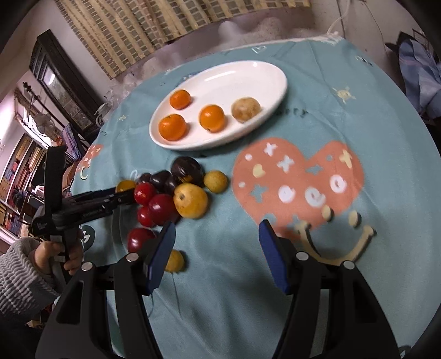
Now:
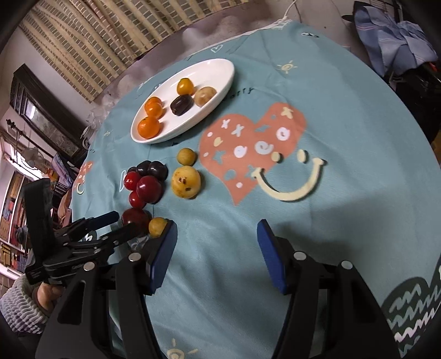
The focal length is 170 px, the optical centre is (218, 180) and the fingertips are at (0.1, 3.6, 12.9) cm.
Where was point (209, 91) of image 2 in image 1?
[251, 105]
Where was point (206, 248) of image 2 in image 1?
[226, 300]
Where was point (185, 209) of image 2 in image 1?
[207, 248]
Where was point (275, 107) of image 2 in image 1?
[332, 145]
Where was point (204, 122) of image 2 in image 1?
[243, 140]
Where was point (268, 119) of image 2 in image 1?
[322, 160]
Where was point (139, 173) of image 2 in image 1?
[154, 185]
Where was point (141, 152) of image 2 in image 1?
[158, 154]
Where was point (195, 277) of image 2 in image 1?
[210, 327]
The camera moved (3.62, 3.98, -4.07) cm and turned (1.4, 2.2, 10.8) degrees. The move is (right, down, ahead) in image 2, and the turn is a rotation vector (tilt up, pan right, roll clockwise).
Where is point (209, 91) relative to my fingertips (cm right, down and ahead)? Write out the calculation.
Same point in image 1: (251, 105)
Lens distortion: too large to triangulate
Depth ≈ 25.1 cm
Right of the camera ≈ -1.4 cm
Down from the camera ≈ -14.6 cm
From the fingertips = (right, down, depth) - fingertips = (-1.4, -14.6, 25.1) - (0.1, 3.6, 12.9) = (-1.5, -18.2, 12.2) cm
Between the fingers? no
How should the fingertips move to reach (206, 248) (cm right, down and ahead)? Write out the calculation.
Same point in image 1: (226, 300)
Lens distortion: too large to triangulate
Depth ≈ 16.8 cm
Right of the camera ≈ -1.2 cm
Down from the camera ≈ 7.1 cm
From the fingertips = (right, down, depth) - fingertips = (-1.2, 7.1, 16.8) - (0.1, 3.6, 12.9) = (-1.3, 3.5, 3.9) cm
Between the fingers? no
